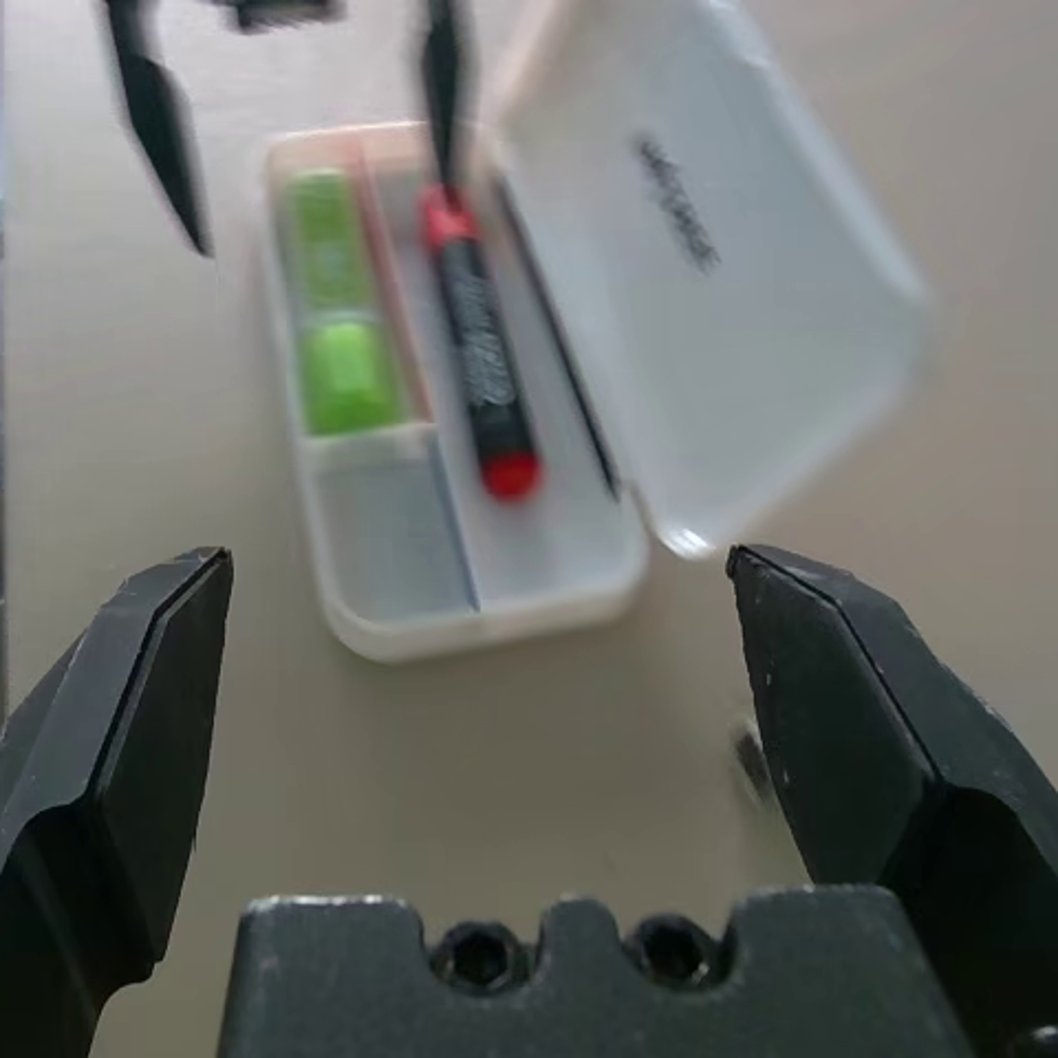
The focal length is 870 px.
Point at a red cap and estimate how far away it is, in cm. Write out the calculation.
Pixel: (512, 474)
Endpoints: (483, 478), (538, 478)
Size in pixels = 538 - 483 = 55 px
Physical size ≈ 1.5 cm
Depth = focal length * physical size / size in pixels = 870 * 1.5 / 55 = 23.7 cm
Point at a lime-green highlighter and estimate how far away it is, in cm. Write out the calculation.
Pixel: (347, 358)
Endpoints: (298, 307), (376, 294)
Size in pixels = sqrt((376 - 298)^2 + (307 - 294)^2) = 79 px
Physical size ≈ 2.6 cm
Depth = focal length * physical size / size in pixels = 870 * 2.6 / 79 = 28.6 cm
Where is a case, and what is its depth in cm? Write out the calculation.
Pixel: (715, 307)
Endpoints: (296, 456), (849, 172)
Size in pixels = sqrt((849 - 296)^2 + (456 - 172)^2) = 622 px
Physical size ≈ 15.6 cm
Depth = focal length * physical size / size in pixels = 870 * 15.6 / 622 = 21.8 cm
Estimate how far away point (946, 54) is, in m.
0.377
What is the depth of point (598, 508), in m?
0.244
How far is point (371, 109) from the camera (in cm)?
34.8
